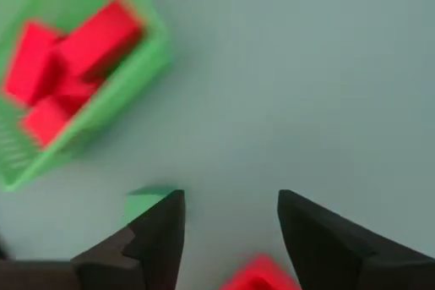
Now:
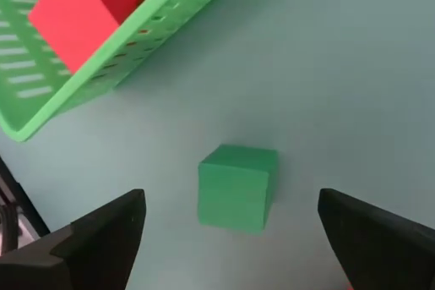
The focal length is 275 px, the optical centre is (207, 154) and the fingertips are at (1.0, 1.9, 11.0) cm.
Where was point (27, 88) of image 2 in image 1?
[17, 161]
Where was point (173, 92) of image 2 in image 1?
[111, 157]
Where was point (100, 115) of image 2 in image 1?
[64, 178]
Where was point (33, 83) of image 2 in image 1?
[21, 158]
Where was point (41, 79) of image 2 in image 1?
[25, 155]
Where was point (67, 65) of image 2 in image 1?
[41, 147]
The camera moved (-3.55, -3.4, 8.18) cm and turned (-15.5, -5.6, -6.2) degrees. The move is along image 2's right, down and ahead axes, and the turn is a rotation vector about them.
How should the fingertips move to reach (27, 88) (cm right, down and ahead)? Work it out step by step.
Same point in image 1: (17, 161)
Lens distortion: small
Corrected for the turn = (17, 161) rotated by (15.5, 5.6, 6.2) degrees = (52, 68)
Disparity in x = 52 - 27 = 25 px
Pixels from centre = 52 - 207 = -155 px
Depth = (focal length * move right - pixels from centre * move ahead) / disparity = (275 * (-3.55) - (-155) * 8.18) / 25 = (-976.25 - (-1267.9)) / 25 = 291.65 / 25 = 11.7 cm
Right of the camera = (x - centre x) * depth / focal length = (27 - 207) * 11.7 / 275 = -7.7 cm
Down from the camera = (y - centre y) * depth / focal length = (88 - 154) * 11.7 / 275 = -2.8 cm
From the fingertips = (right, down, depth) - fingertips = (-7.7, -2.8, 11.7) - (1.0, 1.9, 11.0) = (-8.7, -4.7, 0.7) cm
Is that point where the fingertips would close? no
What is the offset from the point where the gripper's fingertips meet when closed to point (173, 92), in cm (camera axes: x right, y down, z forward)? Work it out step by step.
Same point in image 1: (111, 157)
Lens distortion: small
Corrected for the turn = (111, 157) rotated by (15.5, 5.6, 6.2) degrees = (142, 73)
Disparity in x = 142 - 173 = -31 px
Pixels from centre = 142 - 207 = -65 px
Depth = (focal length * move right - pixels from centre * move ahead) / disparity = (275 * (-3.55) - (-65) * 8.18) / (-31) = (-976.25 - (-531.7)) / (-31) = -444.55 / (-31) = 14.3 cm
Right of the camera = (x - centre x) * depth / focal length = (173 - 207) * 14.3 / 275 = -1.8 cm
Down from the camera = (y - centre y) * depth / focal length = (92 - 154) * 14.3 / 275 = -3.2 cm
From the fingertips = (right, down, depth) - fingertips = (-1.8, -3.2, 14.3) - (1.0, 1.9, 11.0) = (-2.8, -5.1, 3.3) cm
Is that point where the fingertips would close? no
